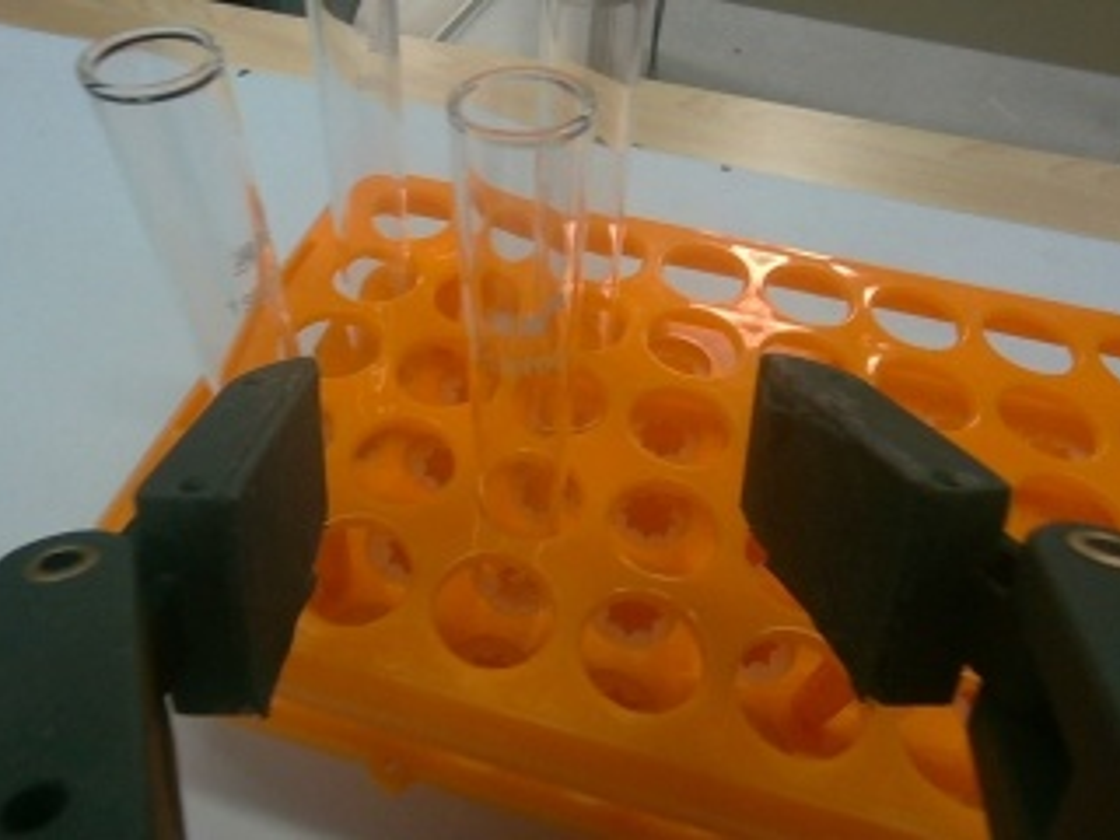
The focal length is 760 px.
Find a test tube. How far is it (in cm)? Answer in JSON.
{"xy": [152, 71], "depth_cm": 8.3}
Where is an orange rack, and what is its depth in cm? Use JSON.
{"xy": [600, 680], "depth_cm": 11.0}
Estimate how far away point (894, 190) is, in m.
0.317
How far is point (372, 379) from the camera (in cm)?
14.4
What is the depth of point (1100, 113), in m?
1.780
